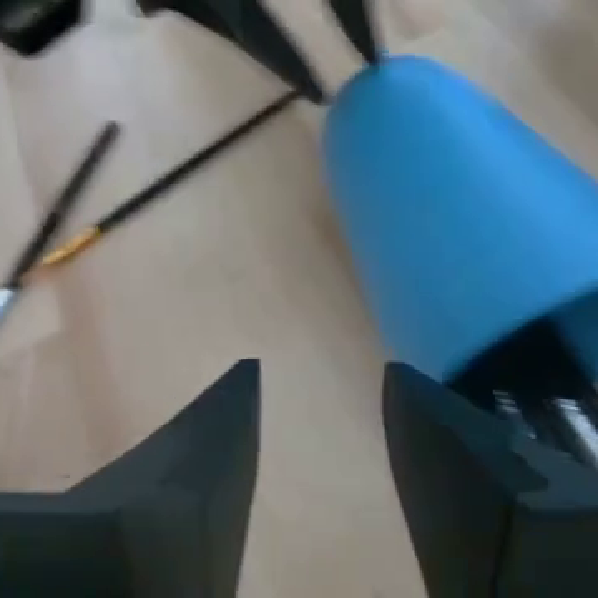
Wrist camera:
Give the distance from the end effector fingertips to the thin black paintbrush located at (0, 301). Measure in inches. Leave out the unit. 7.6
